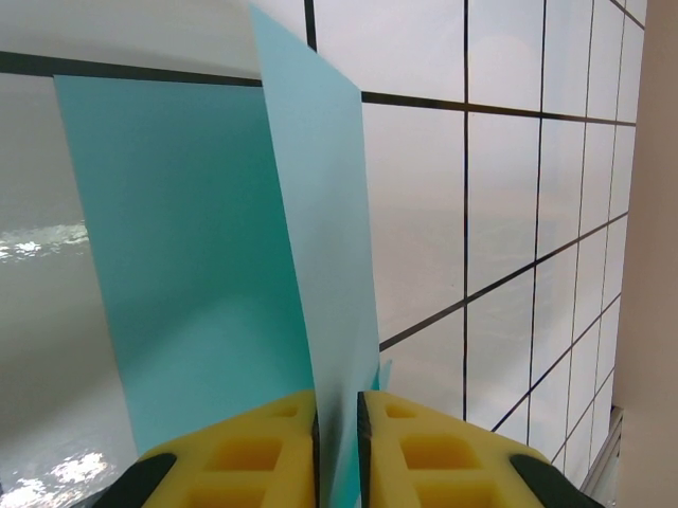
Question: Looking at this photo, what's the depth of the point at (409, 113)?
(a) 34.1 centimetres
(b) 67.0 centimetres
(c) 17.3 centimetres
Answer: (c) 17.3 centimetres

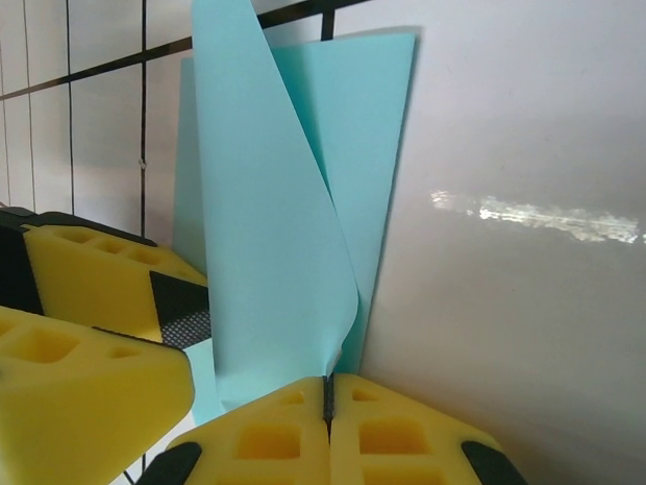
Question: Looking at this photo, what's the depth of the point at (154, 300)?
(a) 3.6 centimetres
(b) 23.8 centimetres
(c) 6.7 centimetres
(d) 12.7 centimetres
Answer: (d) 12.7 centimetres

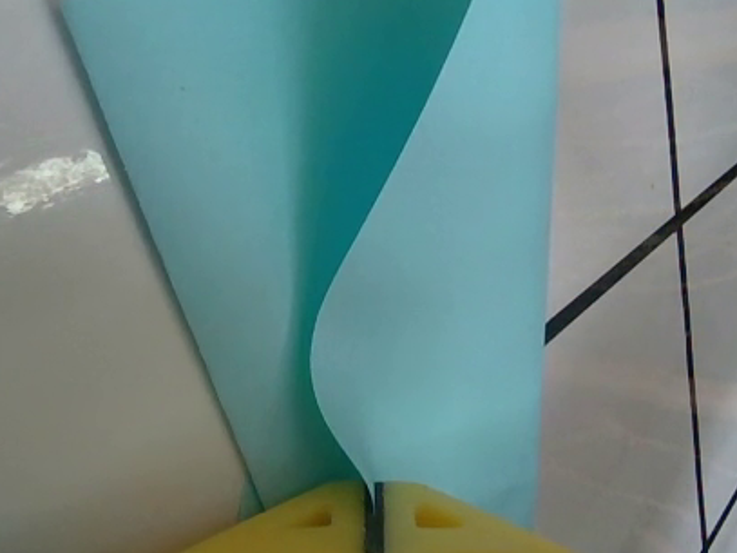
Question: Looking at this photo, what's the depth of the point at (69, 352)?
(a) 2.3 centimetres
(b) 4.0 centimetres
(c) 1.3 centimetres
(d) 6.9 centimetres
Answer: (d) 6.9 centimetres

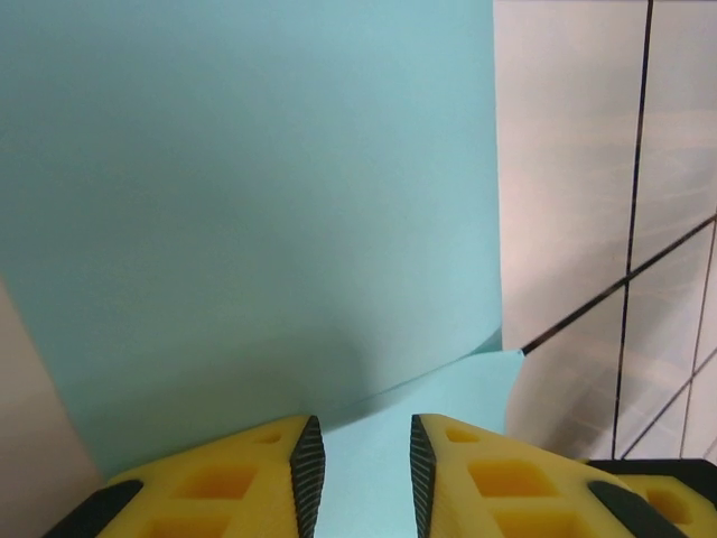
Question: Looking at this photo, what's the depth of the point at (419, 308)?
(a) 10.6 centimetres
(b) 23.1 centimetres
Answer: (a) 10.6 centimetres

